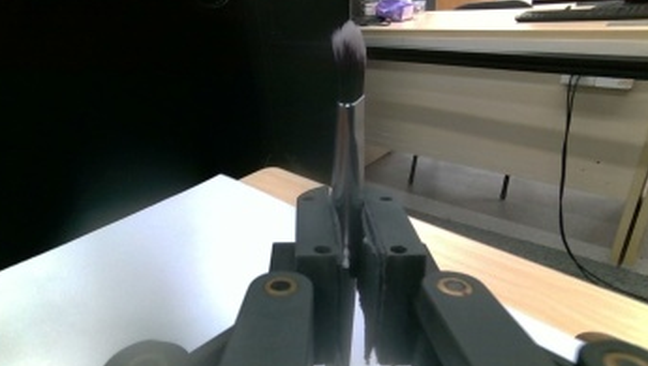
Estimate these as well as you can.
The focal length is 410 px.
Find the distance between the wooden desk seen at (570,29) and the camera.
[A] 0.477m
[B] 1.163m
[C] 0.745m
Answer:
B
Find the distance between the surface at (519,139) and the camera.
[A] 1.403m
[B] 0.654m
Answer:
A
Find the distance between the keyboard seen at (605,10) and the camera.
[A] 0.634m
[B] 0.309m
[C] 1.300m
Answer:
C
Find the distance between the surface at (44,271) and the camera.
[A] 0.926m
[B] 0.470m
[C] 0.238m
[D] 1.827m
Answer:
B
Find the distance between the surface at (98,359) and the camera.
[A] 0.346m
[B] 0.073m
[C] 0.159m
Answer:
A
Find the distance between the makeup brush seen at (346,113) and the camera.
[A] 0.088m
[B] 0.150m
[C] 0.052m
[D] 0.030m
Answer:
A
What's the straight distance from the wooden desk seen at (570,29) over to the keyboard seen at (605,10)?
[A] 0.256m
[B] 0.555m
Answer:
A
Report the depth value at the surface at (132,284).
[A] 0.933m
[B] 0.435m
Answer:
B
